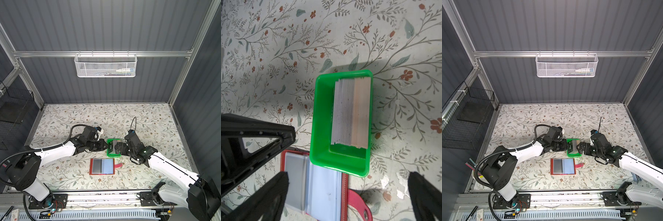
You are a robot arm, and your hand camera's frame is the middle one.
For the fingers to point straight at the credit cards seen at <351, 113>, how much horizontal and vertical travel is needed?
Right: 0.005 meters, then up: 0.008 meters
What forward distance along the gripper's axis separates the fingertips from the credit cards seen at <351, 113>?
About 0.082 meters
